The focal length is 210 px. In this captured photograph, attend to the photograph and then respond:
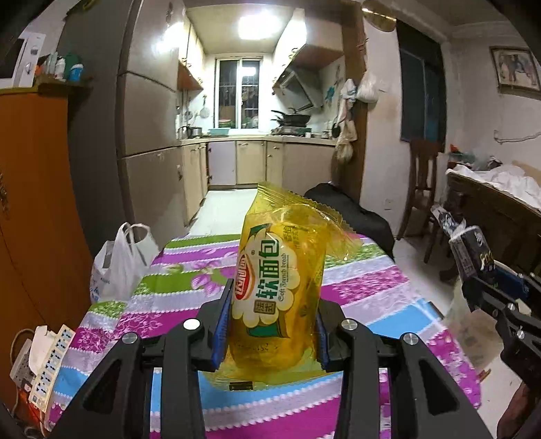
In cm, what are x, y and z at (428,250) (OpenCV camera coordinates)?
(124.1, 22.8, 132.1)

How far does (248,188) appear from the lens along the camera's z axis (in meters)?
3.21

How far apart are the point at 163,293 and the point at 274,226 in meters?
0.36

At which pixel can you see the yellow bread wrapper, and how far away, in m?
[278,287], 0.082 m

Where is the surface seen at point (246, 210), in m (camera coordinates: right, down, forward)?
(-0.272, -0.101, 2.366)

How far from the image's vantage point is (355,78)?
1286 millimetres

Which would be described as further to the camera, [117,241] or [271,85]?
[271,85]

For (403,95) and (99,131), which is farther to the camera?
(403,95)

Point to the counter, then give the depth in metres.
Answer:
(368, 284), 0.389 metres

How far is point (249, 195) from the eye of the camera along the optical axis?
288.2 centimetres

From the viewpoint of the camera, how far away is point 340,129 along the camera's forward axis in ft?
5.40

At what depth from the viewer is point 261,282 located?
3.27 inches

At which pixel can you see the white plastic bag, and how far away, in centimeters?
(121, 263), 53.8 centimeters

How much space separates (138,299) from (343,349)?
1.289ft

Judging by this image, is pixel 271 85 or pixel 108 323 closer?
pixel 108 323

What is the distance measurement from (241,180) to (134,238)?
2.58 metres

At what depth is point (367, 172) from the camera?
148.5 centimetres

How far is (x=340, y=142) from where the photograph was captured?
1505 millimetres

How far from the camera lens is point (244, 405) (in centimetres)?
17.6

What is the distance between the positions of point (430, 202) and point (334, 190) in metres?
0.94
